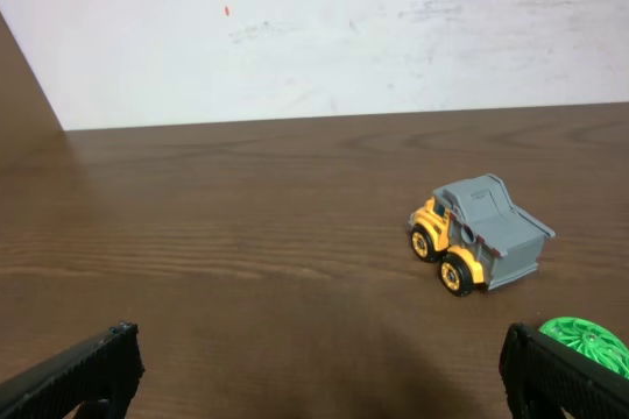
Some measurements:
(1) If I tell someone standing where the camera is to look left of the green disc to find the truck, is that correct advice?
Solution: yes
(2) If I'm looking into the lens and want the green disc moved next to the truck, do I move it to my right or left?
Solution: right
